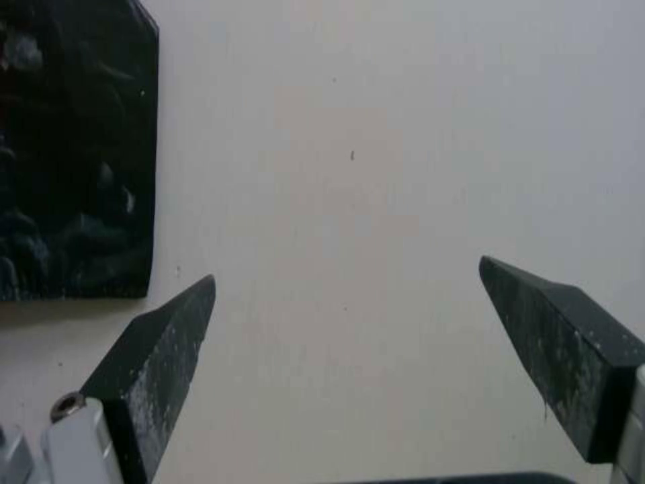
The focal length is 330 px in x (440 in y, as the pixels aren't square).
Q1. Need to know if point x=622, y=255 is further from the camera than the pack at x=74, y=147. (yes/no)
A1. yes

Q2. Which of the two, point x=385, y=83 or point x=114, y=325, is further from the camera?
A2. point x=385, y=83

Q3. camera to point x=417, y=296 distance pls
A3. 0.485 m

